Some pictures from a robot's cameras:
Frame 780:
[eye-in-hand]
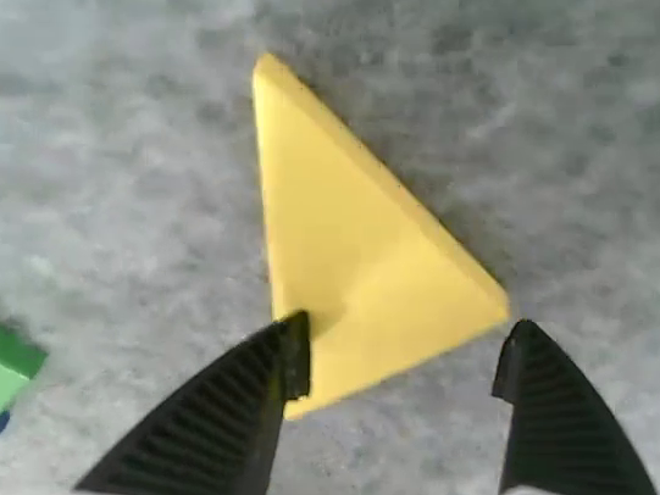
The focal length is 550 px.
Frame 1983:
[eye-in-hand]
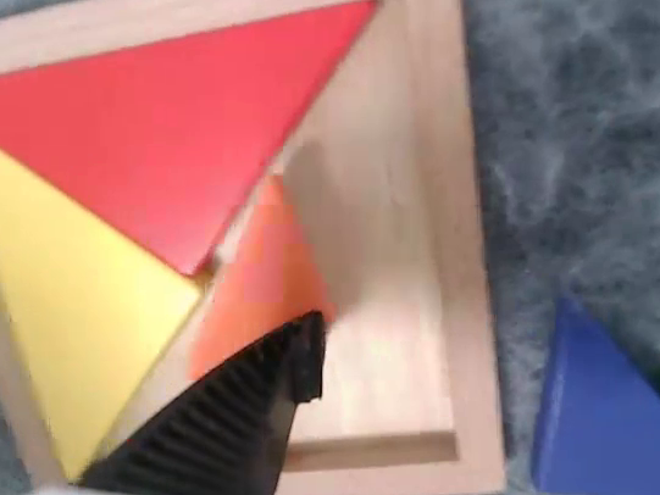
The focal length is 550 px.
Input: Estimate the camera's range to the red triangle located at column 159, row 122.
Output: approx. 11.4 cm
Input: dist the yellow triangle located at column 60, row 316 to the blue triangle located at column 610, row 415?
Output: approx. 12.7 cm
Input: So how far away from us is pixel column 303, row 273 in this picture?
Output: approx. 12.3 cm
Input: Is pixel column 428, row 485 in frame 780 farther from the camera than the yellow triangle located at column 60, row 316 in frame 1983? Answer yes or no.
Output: yes
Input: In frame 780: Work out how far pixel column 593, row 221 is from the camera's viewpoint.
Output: approx. 10.9 cm
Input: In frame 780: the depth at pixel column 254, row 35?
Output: approx. 9.3 cm
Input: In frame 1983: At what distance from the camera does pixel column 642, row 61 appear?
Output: approx. 10.1 cm
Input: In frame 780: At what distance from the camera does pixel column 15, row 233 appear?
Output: approx. 12.6 cm
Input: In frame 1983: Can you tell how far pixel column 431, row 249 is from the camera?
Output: approx. 11.9 cm
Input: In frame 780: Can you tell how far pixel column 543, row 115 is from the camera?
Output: approx. 9.6 cm
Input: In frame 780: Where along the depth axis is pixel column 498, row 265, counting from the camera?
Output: approx. 11.8 cm
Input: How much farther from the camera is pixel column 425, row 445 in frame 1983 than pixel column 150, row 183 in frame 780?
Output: 2.1 cm
